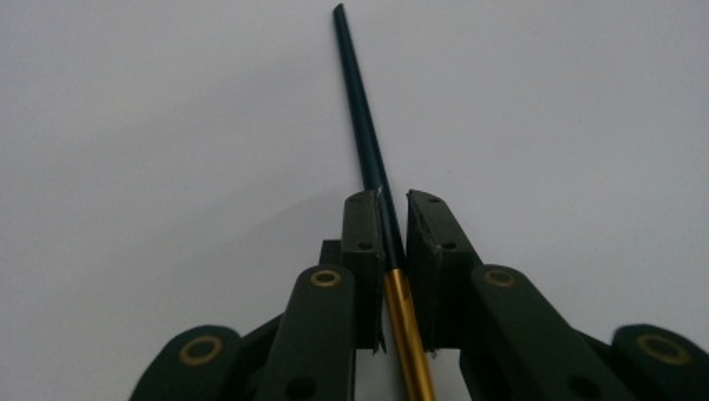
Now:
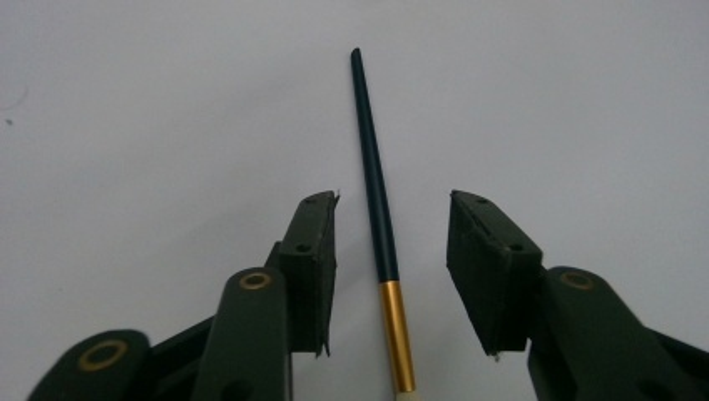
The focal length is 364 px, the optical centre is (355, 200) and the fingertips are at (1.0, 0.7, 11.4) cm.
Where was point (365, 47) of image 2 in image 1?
[353, 7]
